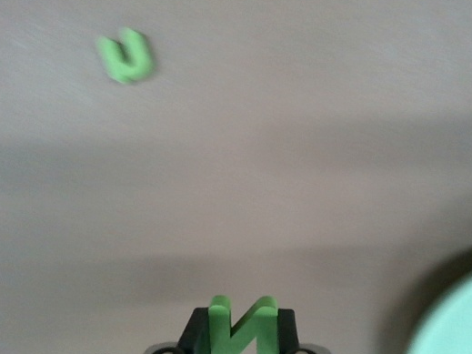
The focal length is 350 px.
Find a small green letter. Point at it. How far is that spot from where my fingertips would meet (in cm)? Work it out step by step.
Where the fingertips would meet: at (242, 342), depth ≈ 16.4 cm
Small green letter: at (127, 59), depth ≈ 20.3 cm
Ahead = object depth - fingertip depth = 20.3 - 16.4 = 3.9 cm
Right of the fingertips ≈ -6.9 cm
Down from the fingertips ≈ -14.9 cm
Distance = √(ahead² + right² + down²) = √(3.9² + (-6.9)² + (-14.9)²) = 16.9 cm
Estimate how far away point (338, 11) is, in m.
0.200
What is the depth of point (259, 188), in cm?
23.0
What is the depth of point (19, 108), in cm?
21.3
